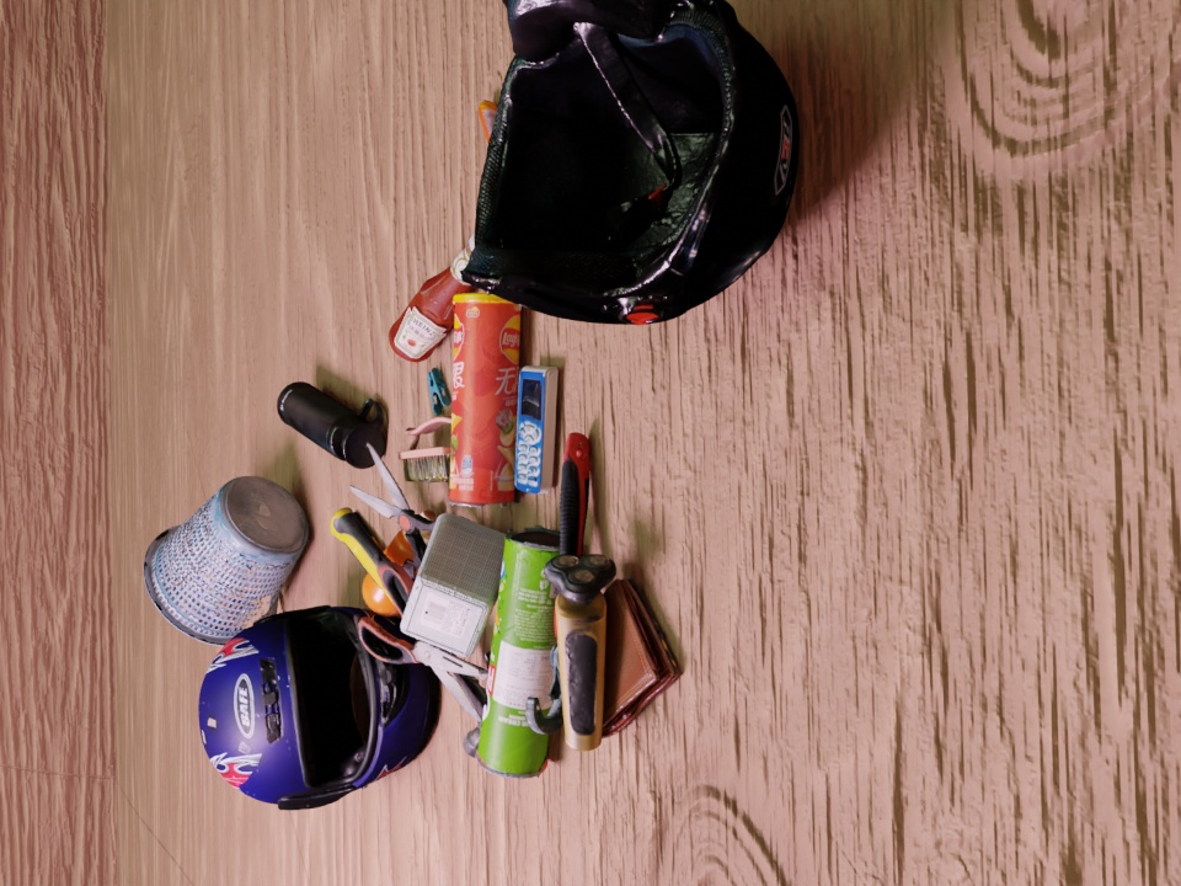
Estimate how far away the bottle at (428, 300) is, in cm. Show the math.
Edge pixels: (473, 238), (393, 351)
Physical size across the line of sight ≈ 15.2 cm
Size in the image = sqrt((473 - 393)^2 + (351 - 238)^2) = 138 px
Focal length ≈ 1130 px
Depth = focal length * physical size / size in the image = 1130 * 15.2 / 138 = 124.5 cm
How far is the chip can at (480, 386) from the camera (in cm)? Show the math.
Edge pixels: (484, 292), (483, 505)
Physical size across the line of sight ≈ 21.8 cm
Size in the image = sqrt((484 - 483)^2 + (505 - 292)^2) = 213 px
Depth = focal length * physical size / size in the image = 1130 * 21.8 / 213 = 115.7 cm
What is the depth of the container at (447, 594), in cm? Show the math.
Edge pixels: (478, 523), (435, 646)
Physical size across the line of sight ≈ 13.2 cm
Size in the image = sqrt((478 - 435)^2 + (646 - 523)^2) = 130 px
Depth = focal length * physical size / size in the image = 1130 * 13.2 / 130 = 114.7 cm
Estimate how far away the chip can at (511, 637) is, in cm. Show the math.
Edge pixels: (542, 528), (505, 775)
Physical size across the line of sight ≈ 24.0 cm
Size in the image = sqrt((542 - 505)^2 + (775 - 528)^2) = 250 px
Depth = focal length * physical size / size in the image = 1130 * 24.0 / 250 = 108.5 cm
